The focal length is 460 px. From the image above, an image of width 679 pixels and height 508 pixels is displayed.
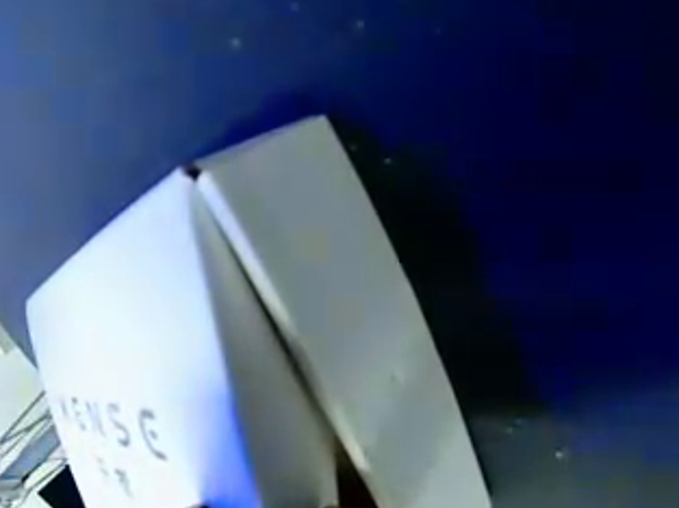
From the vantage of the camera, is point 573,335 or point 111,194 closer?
point 573,335

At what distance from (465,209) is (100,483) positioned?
0.181 metres

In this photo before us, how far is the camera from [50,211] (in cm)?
21.4

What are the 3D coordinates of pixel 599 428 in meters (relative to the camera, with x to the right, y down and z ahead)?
(0.072, 0.042, 0.101)

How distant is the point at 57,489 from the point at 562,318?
2015 millimetres

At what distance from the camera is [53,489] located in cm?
140.7

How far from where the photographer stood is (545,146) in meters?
0.079

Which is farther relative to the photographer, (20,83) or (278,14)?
(20,83)

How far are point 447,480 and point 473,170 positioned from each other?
8.5 centimetres

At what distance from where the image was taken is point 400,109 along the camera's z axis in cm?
9.2

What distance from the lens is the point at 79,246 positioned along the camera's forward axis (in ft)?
0.709

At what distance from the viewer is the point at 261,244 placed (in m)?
0.084

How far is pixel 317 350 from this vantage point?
0.090m

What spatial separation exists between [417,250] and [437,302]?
0.049 feet

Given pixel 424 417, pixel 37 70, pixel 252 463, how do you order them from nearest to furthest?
pixel 252 463
pixel 424 417
pixel 37 70

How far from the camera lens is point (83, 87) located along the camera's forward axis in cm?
14.1

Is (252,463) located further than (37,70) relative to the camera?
No

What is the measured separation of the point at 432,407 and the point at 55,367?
16.8 centimetres

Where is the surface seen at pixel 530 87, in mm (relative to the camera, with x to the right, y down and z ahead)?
(36, -31, 75)

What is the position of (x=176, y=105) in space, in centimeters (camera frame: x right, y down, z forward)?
(-4.6, -4.6, 12.4)

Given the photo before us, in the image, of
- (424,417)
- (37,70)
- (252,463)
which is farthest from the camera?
(37,70)

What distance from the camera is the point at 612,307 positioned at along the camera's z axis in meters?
0.086

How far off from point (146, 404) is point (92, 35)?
0.121 m
